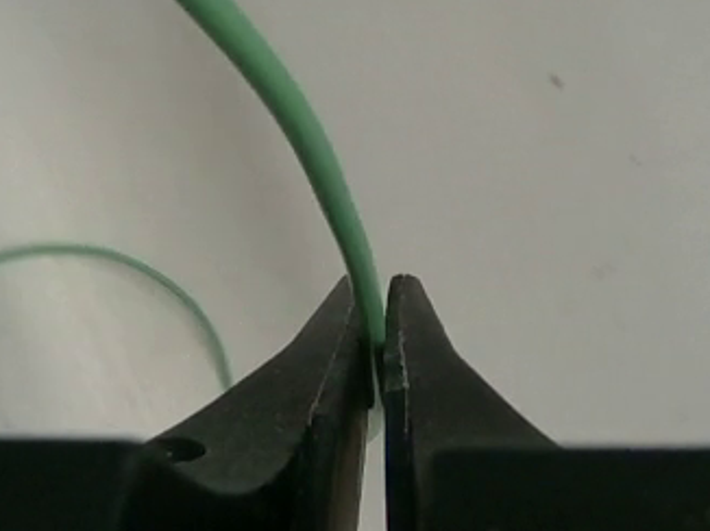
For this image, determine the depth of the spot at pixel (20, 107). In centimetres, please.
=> The spot at pixel (20, 107) is at a depth of 34.8 centimetres.
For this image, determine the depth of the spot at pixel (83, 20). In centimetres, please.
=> The spot at pixel (83, 20) is at a depth of 35.9 centimetres.
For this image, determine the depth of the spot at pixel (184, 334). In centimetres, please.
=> The spot at pixel (184, 334) is at a depth of 37.7 centimetres.
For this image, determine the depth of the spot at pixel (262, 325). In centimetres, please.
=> The spot at pixel (262, 325) is at a depth of 39.2 centimetres.
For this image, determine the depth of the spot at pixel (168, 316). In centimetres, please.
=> The spot at pixel (168, 316) is at a depth of 37.4 centimetres.
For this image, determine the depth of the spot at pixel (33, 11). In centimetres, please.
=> The spot at pixel (33, 11) is at a depth of 35.1 centimetres.
